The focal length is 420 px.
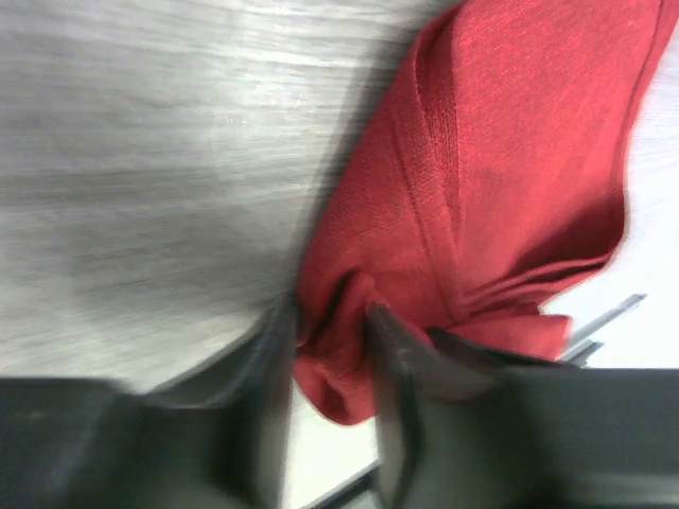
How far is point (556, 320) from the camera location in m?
0.269

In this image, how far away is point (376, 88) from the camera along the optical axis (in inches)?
4.97

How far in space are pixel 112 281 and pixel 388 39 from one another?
101mm

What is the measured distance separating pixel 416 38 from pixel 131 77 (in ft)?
0.263

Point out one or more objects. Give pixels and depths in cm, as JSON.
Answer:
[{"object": "napkin", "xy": [509, 159], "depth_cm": 18.8}]

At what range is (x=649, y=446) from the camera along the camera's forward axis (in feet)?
0.101

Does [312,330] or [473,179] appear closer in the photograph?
[312,330]

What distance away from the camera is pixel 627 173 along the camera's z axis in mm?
306

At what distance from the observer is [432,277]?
0.604 feet

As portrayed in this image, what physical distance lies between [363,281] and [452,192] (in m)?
0.052

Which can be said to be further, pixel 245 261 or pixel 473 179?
pixel 473 179

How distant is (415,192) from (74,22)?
0.346ft

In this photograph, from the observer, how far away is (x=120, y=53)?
0.083 m

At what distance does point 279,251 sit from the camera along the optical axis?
0.136 meters

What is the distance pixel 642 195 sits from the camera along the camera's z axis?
0.360 metres

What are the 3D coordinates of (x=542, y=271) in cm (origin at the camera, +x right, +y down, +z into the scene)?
(12.6, 0.9, 25.9)

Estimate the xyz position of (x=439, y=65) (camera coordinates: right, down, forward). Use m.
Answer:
(0.031, -0.060, 0.129)

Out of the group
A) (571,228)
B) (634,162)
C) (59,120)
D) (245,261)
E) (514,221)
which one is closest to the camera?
(59,120)
